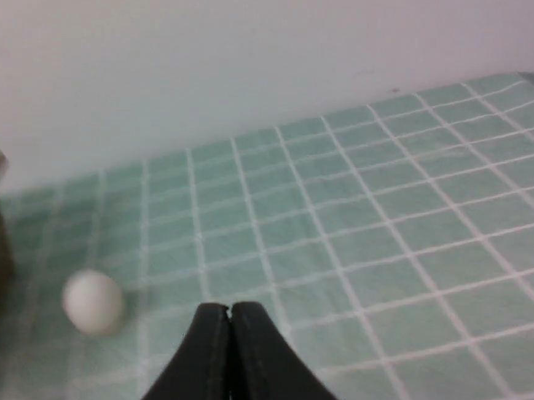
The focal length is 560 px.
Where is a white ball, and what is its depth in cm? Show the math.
Position in the image: (91, 290)
Opposite edges: (93, 270), (93, 334)
Apparent span = 334 − 270 = 64 px
True span ≈ 4.5 cm
Distance = focal length × true span ÷ apparent span = 560 × 4.5 ÷ 64 = 39.4 cm
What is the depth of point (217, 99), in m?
0.578
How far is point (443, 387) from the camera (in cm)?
29.3
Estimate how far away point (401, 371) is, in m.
0.309
